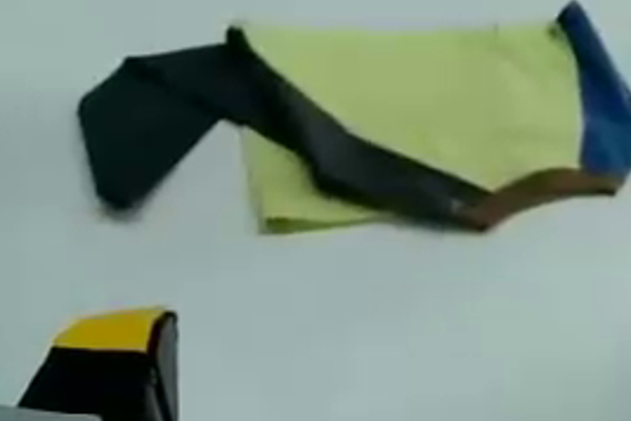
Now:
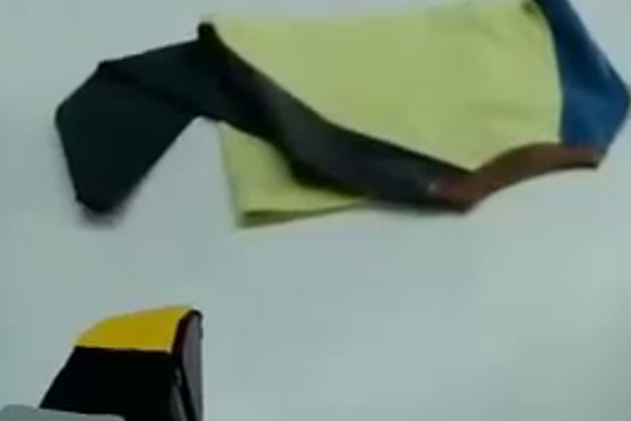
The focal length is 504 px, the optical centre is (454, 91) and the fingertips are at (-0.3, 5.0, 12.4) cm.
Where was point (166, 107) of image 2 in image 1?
[190, 108]
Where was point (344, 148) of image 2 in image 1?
[367, 161]
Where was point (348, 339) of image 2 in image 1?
[362, 350]
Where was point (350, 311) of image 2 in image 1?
[366, 323]
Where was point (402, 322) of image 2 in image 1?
[417, 337]
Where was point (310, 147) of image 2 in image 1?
[334, 159]
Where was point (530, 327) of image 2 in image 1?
[543, 348]
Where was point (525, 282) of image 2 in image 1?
[540, 304]
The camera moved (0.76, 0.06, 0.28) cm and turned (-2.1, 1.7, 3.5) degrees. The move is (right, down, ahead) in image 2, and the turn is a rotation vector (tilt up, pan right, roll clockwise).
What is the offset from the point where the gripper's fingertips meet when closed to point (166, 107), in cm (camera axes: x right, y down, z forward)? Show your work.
Same point in image 1: (190, 108)
Lens distortion: too large to triangulate
Depth ≈ 30.3 cm
Right of the camera ≈ -19.6 cm
Down from the camera ≈ 1.1 cm
From the fingertips = (right, down, depth) - fingertips = (-19.6, 1.1, 30.3) - (-0.3, 5.0, 12.4) = (-19.3, -3.9, 17.9) cm
Between the fingers? no
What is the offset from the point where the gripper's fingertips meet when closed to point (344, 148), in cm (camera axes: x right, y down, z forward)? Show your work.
Same point in image 1: (367, 161)
Lens distortion: too large to triangulate
Depth ≈ 30.8 cm
Right of the camera ≈ -6.9 cm
Down from the camera ≈ 3.5 cm
From the fingertips = (right, down, depth) - fingertips = (-6.9, 3.5, 30.8) - (-0.3, 5.0, 12.4) = (-6.6, -1.5, 18.4) cm
Between the fingers? no
